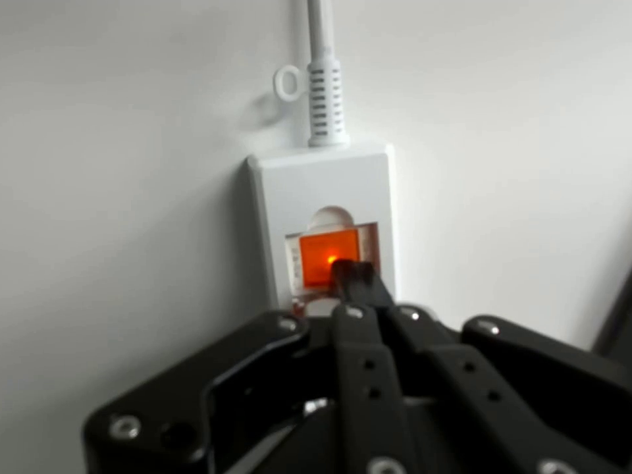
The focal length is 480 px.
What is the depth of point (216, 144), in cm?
19.5
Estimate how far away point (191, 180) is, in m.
0.198
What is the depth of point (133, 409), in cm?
9.0
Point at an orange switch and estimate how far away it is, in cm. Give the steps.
Location: (325, 247)
Opposite edges: (302, 261), (358, 255)
Size in the image = √((358 − 302)² + (261 − 255)²) = 56 px
Physical size ≈ 2.1 cm
Depth = focal length × physical size ÷ size in the image = 480 × 2.1 ÷ 56 = 18.0 cm
